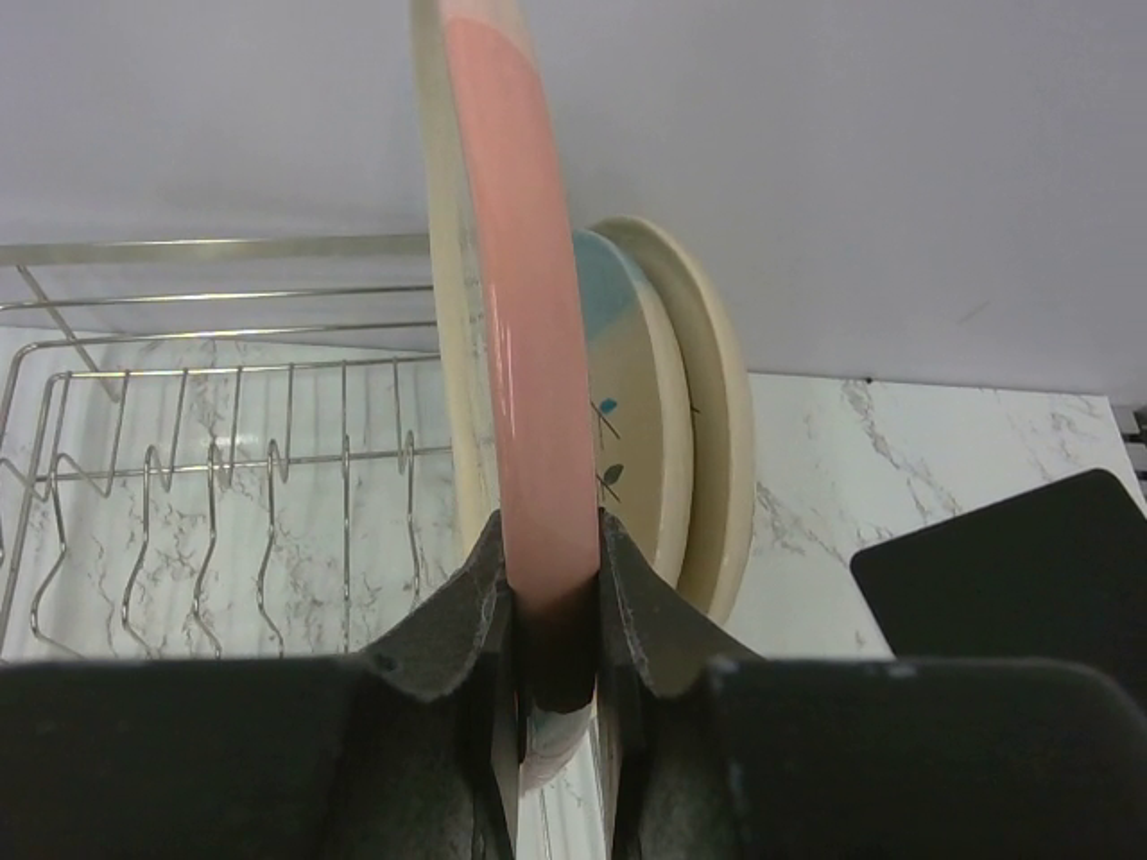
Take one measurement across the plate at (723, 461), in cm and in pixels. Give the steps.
Actual size ≈ 13.3 cm
Opposite edges: (651, 224), (738, 590)
Size in pixels = √((738 − 651)² + (590 − 224)²) = 376 px
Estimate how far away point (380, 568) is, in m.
0.39
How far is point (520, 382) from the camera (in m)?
0.10
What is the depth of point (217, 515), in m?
0.39
